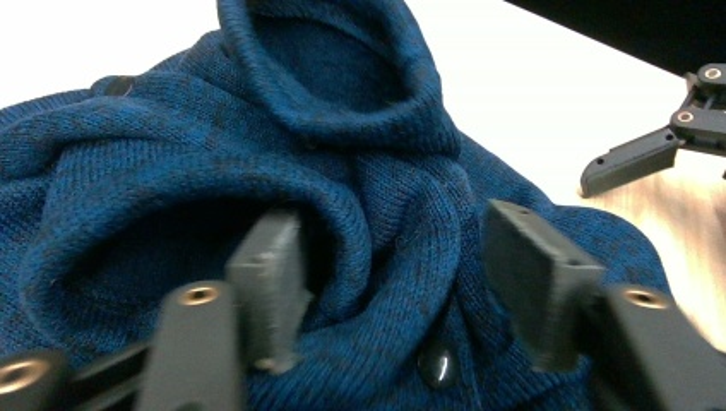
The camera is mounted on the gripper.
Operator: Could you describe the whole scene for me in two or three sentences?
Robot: A dark blue knitted garment with dark buttons is bunched up in loose folds on a pale surface that looks like light wood at the right. Blurry dark gripper fingers with brass-coloured fittings are in the foreground, and part of another dark gripper shows at the right edge. The top right corner of the view is black.
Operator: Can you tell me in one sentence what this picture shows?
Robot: A crumpled dark blue knitted garment lies on a pale surface, with dark gripper fingers reaching in at the bottom and another dark gripper at the right.
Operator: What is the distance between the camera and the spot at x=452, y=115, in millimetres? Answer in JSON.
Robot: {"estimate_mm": 208}
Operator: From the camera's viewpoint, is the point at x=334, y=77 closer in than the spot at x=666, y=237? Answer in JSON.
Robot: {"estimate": true}
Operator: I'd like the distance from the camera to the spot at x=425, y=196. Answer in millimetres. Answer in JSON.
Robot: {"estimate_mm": 116}
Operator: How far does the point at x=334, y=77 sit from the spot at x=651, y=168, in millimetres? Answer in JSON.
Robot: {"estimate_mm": 156}
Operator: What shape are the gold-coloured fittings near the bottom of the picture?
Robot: Round, like small rings
